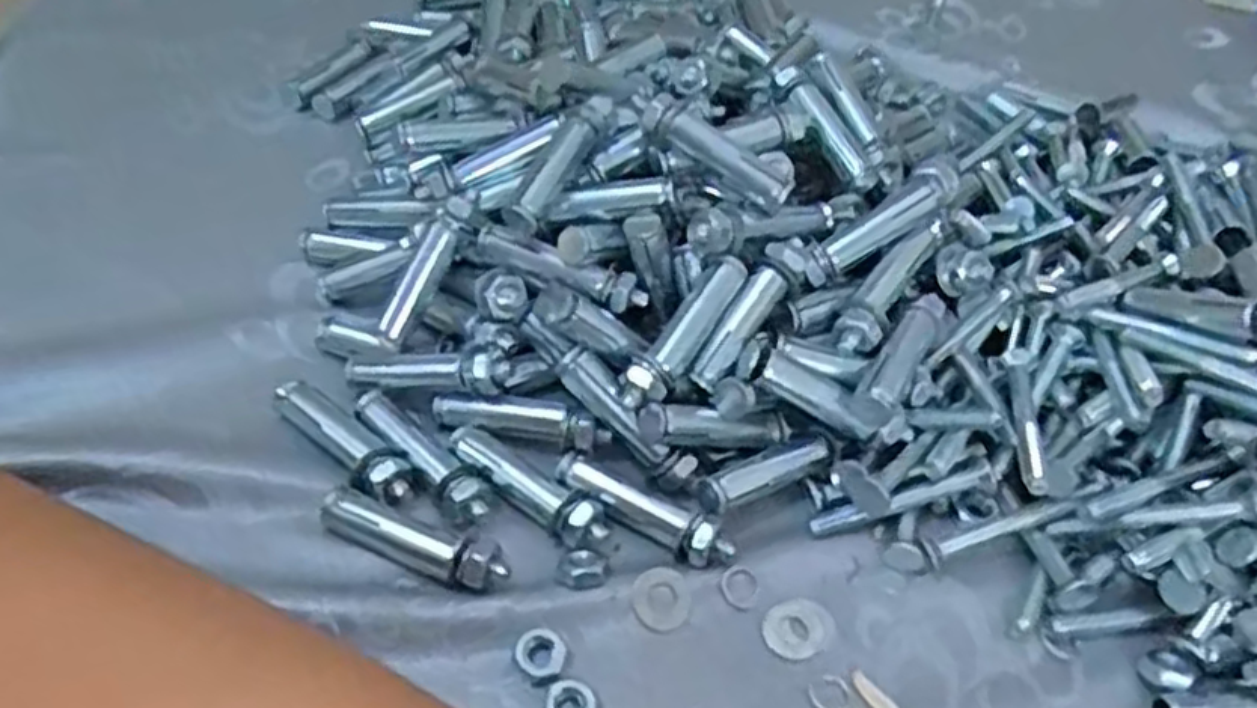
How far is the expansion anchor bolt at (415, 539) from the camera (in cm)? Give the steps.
Endpoints: (320, 509), (508, 578)
Actual size ≈ 5.5 cm
Size in pixels = √((508 − 320)² + (578 − 509)²) = 200 px
Focal length ≈ 990 px
Depth = focal length × actual size ÷ size in pixels = 990 × 5.5 ÷ 200 = 27.2 cm
